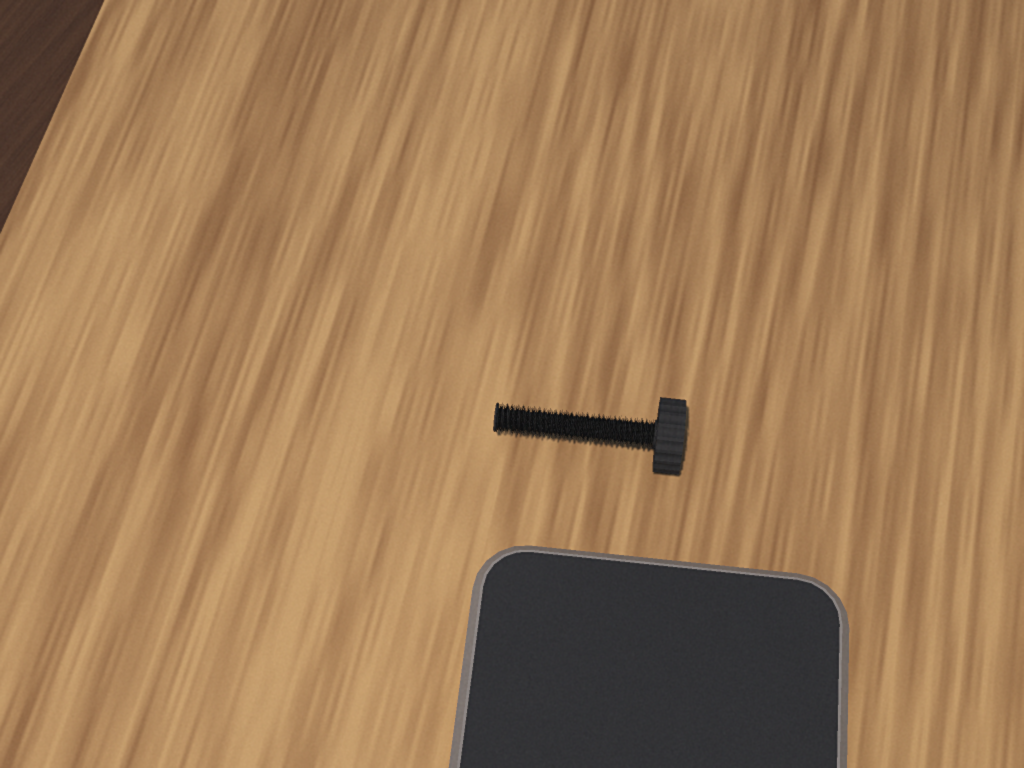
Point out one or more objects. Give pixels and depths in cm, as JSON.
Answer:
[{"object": "bolt", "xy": [609, 429], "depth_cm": 32.0}]

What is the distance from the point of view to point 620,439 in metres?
0.321

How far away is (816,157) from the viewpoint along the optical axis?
1.189ft

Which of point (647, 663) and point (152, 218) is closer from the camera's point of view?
point (647, 663)

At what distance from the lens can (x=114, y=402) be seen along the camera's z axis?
0.333 meters

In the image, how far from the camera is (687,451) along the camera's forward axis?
12.92 inches

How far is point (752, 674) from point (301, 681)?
0.267 ft

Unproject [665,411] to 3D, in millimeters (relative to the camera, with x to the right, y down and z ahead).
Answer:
(29, 5, 316)

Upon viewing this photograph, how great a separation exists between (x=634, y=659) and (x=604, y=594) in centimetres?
1.3

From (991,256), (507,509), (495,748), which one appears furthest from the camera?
(991,256)

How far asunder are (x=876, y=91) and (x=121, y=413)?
0.581 ft

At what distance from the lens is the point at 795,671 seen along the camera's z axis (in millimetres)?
298

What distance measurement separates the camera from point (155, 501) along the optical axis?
0.323 meters

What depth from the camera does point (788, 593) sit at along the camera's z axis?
305 mm

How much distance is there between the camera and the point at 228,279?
347mm

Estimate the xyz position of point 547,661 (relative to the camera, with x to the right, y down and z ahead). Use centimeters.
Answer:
(0.6, 4.9, 29.9)

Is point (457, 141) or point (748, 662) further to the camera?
point (457, 141)

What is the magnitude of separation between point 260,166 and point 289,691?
11.8 centimetres
